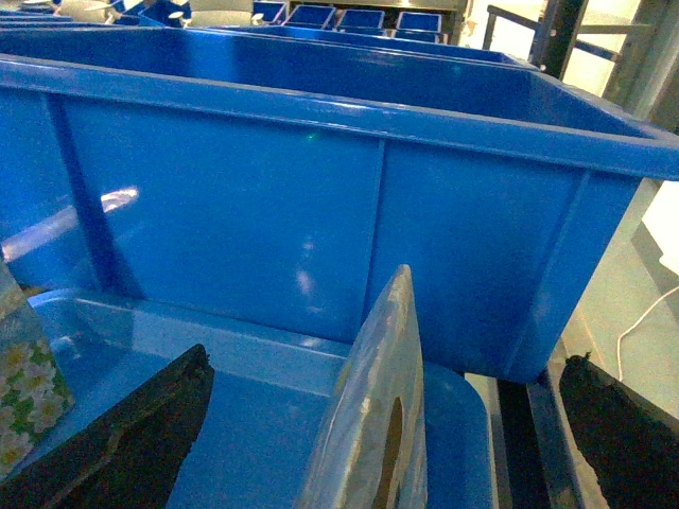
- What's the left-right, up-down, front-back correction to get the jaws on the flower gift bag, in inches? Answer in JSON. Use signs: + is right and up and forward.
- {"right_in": -7.3, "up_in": -4.5, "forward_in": 3.4}
